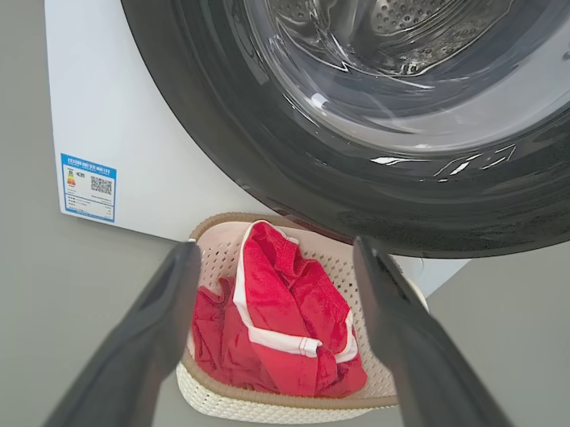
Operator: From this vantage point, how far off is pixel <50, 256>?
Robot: Roughly 0.505 m.
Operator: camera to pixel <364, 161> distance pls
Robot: Roughly 0.419 m.
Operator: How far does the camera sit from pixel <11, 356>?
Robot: Roughly 0.416 m.
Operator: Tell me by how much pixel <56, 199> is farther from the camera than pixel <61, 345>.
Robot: Roughly 0.122 m.
